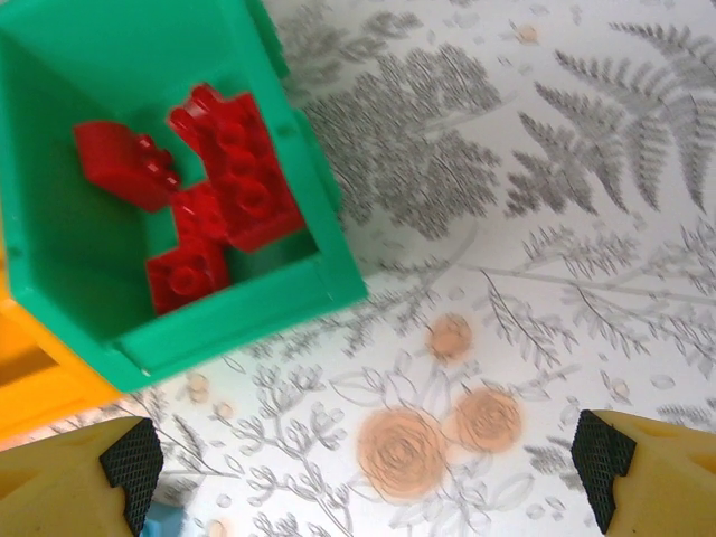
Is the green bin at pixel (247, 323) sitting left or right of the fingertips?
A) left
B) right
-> A
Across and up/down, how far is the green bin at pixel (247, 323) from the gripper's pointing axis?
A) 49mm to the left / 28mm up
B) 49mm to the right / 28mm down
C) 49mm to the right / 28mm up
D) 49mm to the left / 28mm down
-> D
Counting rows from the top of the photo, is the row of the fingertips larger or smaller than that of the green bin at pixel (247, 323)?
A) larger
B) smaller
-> A
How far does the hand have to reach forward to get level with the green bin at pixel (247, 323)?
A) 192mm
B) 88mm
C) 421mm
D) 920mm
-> B
